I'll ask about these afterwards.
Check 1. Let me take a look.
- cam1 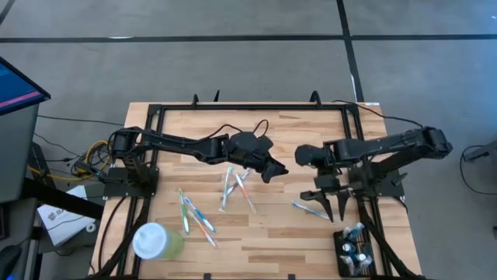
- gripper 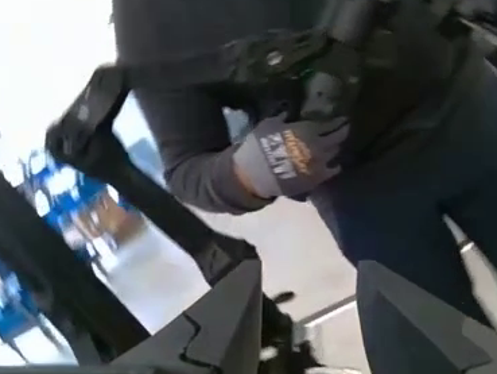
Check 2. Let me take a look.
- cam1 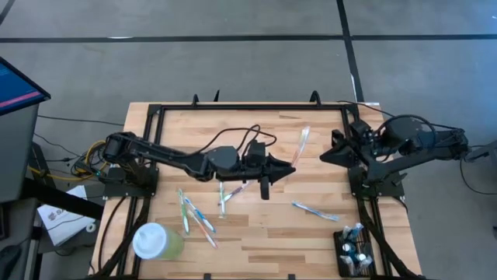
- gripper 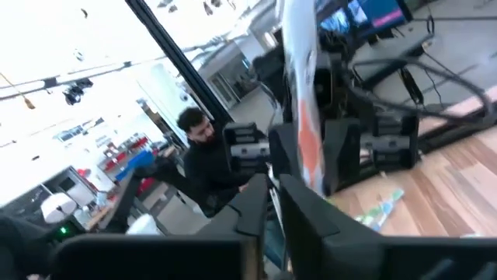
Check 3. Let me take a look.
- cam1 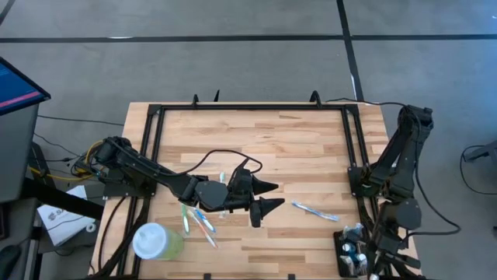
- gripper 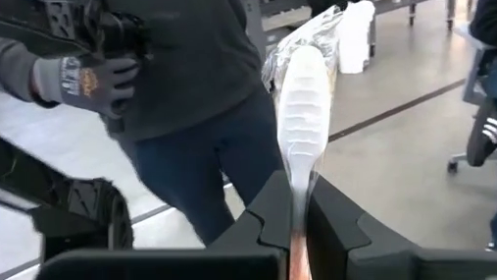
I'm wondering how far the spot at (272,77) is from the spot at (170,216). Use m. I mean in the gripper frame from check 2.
4.62 metres
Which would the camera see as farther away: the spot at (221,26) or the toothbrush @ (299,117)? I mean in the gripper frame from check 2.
The spot at (221,26)
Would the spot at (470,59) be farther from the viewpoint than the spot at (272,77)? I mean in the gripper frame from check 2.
Yes
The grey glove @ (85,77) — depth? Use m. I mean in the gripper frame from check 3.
0.45 metres
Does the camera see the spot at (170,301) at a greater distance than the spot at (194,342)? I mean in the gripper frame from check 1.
Yes
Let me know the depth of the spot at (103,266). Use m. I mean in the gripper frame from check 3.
0.04 metres
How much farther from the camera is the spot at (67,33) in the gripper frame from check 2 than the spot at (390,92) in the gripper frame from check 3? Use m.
0.55 metres
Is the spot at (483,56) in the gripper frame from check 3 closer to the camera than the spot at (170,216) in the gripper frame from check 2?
Yes
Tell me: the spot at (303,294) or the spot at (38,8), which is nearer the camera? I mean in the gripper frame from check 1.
The spot at (303,294)
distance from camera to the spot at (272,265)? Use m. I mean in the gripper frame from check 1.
3.03 metres
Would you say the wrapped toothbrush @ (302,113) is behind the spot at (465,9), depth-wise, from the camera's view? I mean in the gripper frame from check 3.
No
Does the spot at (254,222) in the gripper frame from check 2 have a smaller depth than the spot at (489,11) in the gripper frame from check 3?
Yes
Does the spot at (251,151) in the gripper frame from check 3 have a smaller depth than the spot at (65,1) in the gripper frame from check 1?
Yes
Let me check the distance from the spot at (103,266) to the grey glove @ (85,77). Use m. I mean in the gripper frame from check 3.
0.47 metres
